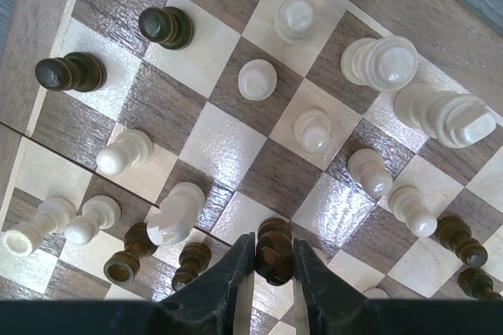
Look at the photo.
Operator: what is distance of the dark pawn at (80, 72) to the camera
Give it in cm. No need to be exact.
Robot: 13
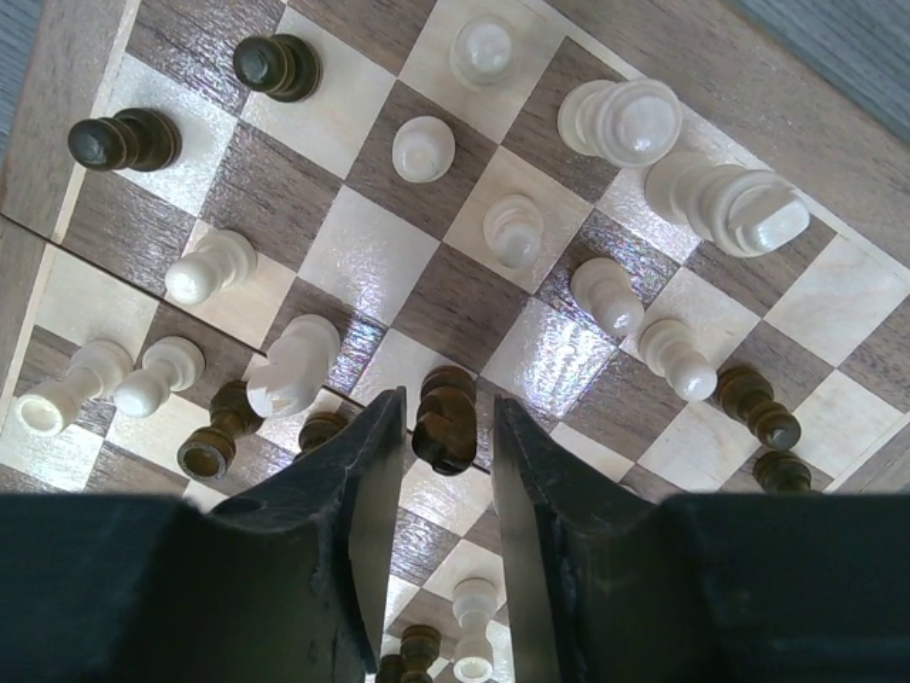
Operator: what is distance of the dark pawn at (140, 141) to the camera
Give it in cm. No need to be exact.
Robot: 13
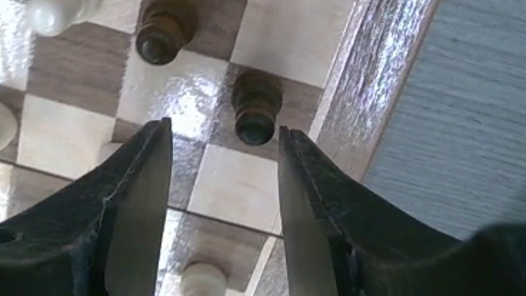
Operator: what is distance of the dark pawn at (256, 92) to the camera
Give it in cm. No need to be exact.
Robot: 16
